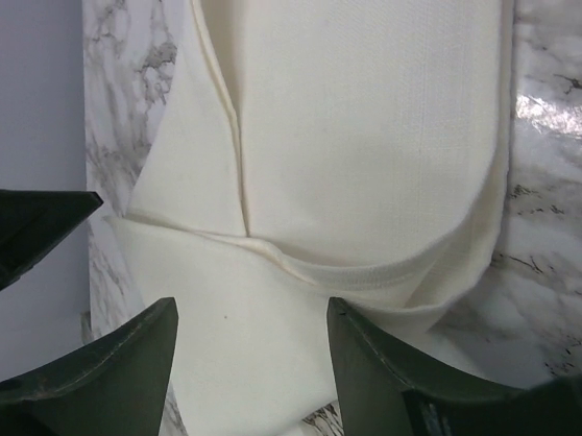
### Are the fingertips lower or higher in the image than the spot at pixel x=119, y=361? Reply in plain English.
The fingertips are higher in the image.

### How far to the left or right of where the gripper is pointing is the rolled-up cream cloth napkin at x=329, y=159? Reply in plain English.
0.033 metres to the right to line up with the rolled-up cream cloth napkin at x=329, y=159.

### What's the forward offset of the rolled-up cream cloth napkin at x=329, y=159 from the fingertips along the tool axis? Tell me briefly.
0.062 metres from the fingertips.

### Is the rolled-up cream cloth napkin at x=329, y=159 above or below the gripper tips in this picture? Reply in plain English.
The rolled-up cream cloth napkin at x=329, y=159 appears above the gripper tips in the picture.

